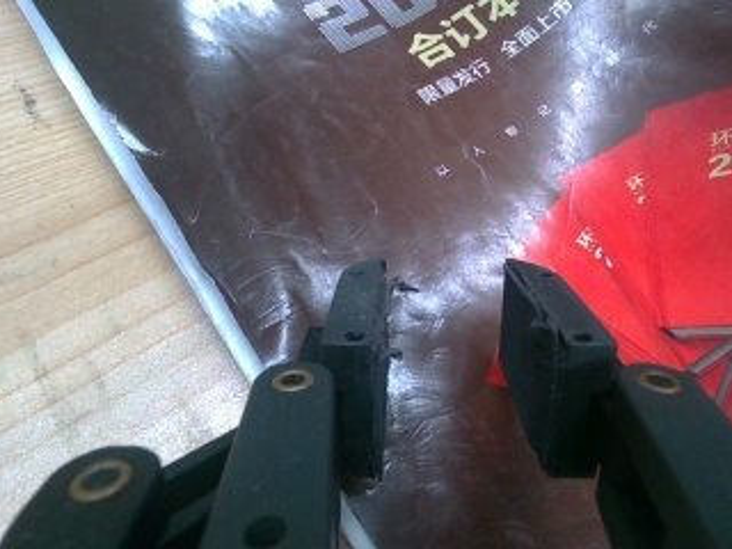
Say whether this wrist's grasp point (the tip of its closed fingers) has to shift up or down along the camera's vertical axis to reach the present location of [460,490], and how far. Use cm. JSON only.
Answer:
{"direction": "down", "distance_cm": 3.1}

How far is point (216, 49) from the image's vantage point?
0.429 ft

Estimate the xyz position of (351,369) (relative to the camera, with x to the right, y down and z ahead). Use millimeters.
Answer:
(-2, 14, 73)

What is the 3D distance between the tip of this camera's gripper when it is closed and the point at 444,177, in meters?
0.03

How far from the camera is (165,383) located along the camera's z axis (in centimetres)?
11.1

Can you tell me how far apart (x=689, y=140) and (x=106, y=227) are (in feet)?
0.52

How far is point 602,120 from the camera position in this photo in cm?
14.3

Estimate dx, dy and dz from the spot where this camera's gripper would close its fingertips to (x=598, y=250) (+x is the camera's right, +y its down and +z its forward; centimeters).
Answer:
(4.2, -1.4, 0.9)

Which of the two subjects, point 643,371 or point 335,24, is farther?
point 335,24

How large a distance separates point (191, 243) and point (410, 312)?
50mm

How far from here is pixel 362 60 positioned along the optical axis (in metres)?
0.14

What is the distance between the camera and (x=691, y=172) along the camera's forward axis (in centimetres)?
12.8

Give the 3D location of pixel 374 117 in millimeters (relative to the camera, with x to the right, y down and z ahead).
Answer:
(2, -41, 129)

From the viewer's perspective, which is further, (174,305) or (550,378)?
(174,305)

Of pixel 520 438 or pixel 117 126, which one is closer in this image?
pixel 520 438

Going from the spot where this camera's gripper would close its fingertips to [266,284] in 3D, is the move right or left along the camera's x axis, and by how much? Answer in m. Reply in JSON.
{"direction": "left", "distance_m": 0.036}

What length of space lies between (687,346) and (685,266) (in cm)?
1.9

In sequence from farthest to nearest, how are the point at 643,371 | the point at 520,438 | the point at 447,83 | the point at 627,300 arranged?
the point at 447,83, the point at 627,300, the point at 520,438, the point at 643,371

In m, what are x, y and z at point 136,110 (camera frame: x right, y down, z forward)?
(-0.054, -0.038, 0.119)

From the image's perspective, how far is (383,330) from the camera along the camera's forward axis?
0.286ft

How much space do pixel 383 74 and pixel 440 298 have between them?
69 millimetres

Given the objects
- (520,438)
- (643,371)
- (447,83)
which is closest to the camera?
(643,371)

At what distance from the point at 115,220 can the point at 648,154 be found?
145 millimetres

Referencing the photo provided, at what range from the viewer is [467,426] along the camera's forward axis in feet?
0.31

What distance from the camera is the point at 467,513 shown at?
0.09 metres

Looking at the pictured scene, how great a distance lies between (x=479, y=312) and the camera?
4.12 inches
